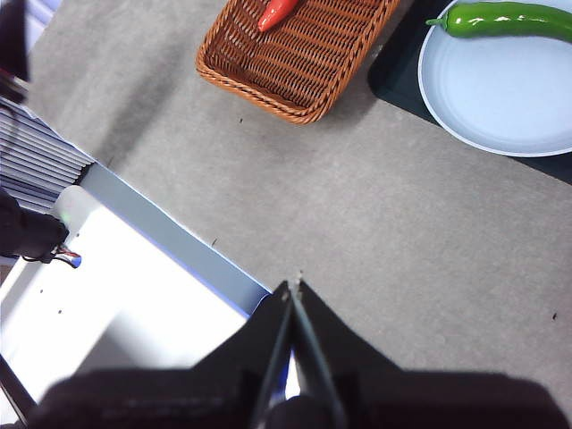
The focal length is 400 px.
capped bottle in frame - no
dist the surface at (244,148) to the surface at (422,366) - 12.2 inches
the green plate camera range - not in the image
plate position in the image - (500,97)
